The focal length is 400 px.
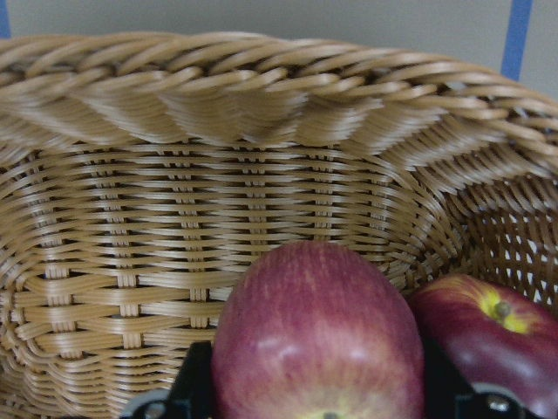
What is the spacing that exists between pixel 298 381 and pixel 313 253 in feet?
0.150

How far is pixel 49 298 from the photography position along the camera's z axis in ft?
0.646

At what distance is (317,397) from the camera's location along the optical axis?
0.368 ft

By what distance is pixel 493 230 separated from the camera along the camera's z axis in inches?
7.76

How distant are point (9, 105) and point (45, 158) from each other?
0.054m

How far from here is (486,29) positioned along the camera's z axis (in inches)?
7.65

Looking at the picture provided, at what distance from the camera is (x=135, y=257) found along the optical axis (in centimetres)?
19.4

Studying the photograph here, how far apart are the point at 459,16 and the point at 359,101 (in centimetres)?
9.7

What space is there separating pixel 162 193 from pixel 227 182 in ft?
0.099

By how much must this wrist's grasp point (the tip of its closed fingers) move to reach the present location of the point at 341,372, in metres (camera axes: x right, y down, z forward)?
(0.005, -0.014, -0.047)

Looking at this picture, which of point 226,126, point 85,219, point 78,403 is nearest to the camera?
point 226,126

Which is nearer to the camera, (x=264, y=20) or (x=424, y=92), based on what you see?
(x=424, y=92)

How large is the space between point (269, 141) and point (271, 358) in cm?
9.9

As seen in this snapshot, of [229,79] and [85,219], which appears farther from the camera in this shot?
[85,219]

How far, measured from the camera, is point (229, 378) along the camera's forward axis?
12.0 cm

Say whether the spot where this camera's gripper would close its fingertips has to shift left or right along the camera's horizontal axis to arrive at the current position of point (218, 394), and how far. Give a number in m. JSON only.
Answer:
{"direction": "left", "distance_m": 0.031}

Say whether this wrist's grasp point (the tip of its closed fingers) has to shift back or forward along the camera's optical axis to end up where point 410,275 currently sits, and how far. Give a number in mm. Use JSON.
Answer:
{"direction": "forward", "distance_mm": 52}

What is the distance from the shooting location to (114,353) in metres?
0.207

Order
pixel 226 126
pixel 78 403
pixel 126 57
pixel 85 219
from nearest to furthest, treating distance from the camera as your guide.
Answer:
1. pixel 126 57
2. pixel 226 126
3. pixel 85 219
4. pixel 78 403

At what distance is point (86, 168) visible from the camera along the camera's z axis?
17.9 centimetres

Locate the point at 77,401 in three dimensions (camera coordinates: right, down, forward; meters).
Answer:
(-0.109, 0.103, 0.211)

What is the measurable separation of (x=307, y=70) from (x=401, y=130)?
5.4 centimetres

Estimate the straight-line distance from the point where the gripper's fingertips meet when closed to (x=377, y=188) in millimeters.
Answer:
86

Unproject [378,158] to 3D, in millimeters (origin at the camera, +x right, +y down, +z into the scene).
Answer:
(45, -23, 193)

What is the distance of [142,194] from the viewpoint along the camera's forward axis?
0.187 meters

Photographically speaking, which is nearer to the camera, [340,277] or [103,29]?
[340,277]

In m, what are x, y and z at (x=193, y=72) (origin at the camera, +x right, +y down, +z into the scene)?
(-0.027, -0.040, 0.120)
